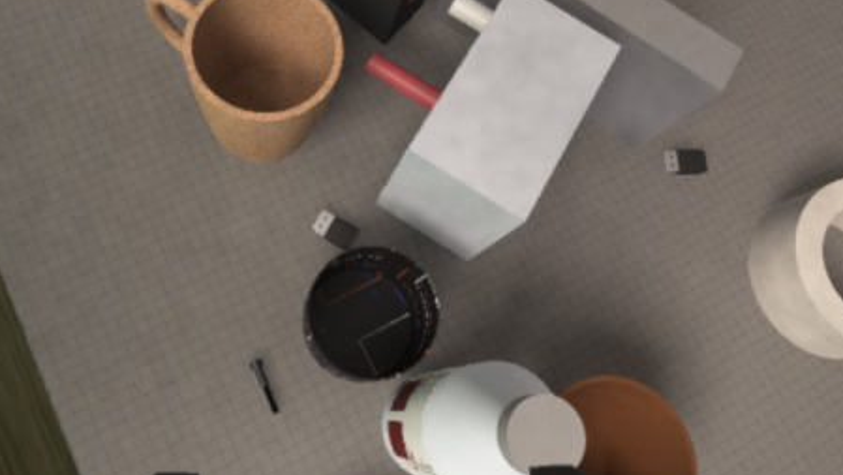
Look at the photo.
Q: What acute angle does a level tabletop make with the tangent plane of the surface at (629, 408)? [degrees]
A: 80
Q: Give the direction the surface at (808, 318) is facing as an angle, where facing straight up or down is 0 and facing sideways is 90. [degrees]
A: 90
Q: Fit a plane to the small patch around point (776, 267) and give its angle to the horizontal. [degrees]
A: 90
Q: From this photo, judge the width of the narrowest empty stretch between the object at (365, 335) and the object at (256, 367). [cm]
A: 2.8
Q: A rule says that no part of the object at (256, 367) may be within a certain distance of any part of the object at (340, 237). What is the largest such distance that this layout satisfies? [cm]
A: 8.2
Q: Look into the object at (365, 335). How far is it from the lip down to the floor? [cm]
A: 6.3
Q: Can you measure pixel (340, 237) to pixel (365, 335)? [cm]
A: 6.2
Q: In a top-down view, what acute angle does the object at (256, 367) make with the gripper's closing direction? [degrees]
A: 66
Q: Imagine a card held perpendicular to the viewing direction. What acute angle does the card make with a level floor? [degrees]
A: 17
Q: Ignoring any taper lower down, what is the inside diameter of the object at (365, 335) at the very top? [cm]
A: 7.0
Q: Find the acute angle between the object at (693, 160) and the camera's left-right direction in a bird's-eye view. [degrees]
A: 3
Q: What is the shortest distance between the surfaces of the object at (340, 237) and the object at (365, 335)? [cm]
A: 1.1
